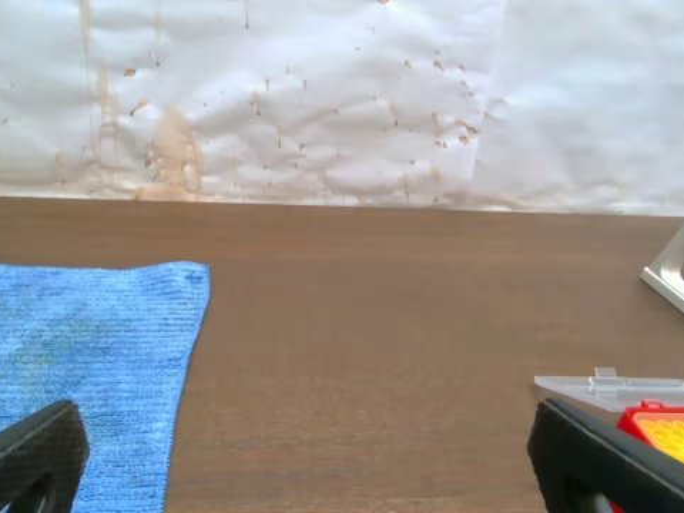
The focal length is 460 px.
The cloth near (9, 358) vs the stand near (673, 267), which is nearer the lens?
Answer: the cloth
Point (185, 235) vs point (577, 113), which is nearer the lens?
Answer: point (185, 235)
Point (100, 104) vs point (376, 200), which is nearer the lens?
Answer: point (100, 104)
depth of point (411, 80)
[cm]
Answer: 57.9 cm
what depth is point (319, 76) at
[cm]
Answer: 56.5 cm
